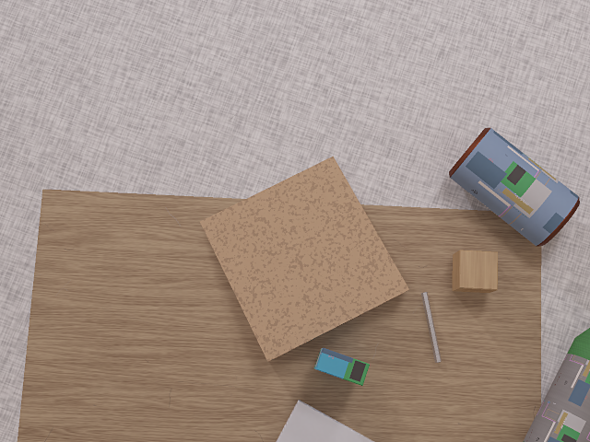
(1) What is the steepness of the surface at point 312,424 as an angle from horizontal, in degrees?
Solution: around 0°
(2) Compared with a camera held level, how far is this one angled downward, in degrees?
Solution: around 81°
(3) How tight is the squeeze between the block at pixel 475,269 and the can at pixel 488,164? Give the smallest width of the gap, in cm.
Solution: around 3.2 cm
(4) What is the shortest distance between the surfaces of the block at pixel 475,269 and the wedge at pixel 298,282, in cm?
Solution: around 5.0 cm
